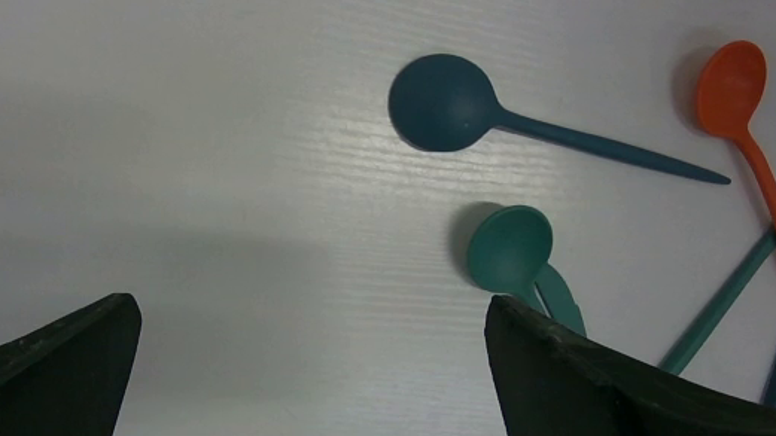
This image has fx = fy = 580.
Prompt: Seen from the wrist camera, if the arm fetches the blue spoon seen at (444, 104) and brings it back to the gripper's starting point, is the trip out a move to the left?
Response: no

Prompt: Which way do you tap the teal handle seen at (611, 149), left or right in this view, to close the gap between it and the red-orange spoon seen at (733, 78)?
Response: right

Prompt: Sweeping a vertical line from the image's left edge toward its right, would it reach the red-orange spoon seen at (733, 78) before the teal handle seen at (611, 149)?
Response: no

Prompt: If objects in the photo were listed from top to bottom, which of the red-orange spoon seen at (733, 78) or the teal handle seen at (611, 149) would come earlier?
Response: the red-orange spoon

